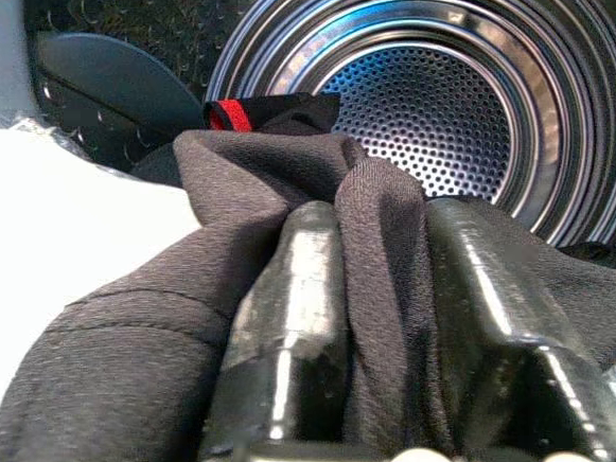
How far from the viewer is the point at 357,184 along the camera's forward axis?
3.54 inches

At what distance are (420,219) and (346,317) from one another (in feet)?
0.115

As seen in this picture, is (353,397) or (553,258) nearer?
(353,397)

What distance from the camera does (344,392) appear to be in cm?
6.0

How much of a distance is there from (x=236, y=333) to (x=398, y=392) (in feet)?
0.083

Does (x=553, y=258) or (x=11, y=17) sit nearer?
(x=553, y=258)

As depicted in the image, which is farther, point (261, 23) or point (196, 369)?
point (261, 23)

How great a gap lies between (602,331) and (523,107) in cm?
65.1

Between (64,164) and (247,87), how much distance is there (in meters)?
0.598

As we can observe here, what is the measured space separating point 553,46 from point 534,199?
0.218m

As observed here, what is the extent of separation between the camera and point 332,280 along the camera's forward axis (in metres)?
0.066

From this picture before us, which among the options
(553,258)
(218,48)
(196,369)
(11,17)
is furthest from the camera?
(218,48)

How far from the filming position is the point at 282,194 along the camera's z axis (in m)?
0.106

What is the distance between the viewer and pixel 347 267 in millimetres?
72

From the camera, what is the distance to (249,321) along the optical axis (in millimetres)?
66

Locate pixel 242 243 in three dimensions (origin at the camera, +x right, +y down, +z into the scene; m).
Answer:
(-0.012, 0.002, 0.077)

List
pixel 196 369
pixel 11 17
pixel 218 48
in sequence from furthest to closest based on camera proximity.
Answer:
pixel 218 48, pixel 11 17, pixel 196 369

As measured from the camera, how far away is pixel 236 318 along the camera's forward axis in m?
0.069

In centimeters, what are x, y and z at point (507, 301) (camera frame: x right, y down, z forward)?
(3.0, 1.1, 6.4)

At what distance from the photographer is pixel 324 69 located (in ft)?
2.271

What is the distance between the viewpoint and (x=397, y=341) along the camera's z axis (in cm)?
6.4

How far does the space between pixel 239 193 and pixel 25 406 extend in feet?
0.173

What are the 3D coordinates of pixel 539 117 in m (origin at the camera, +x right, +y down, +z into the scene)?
(0.344, -0.170, 0.625)
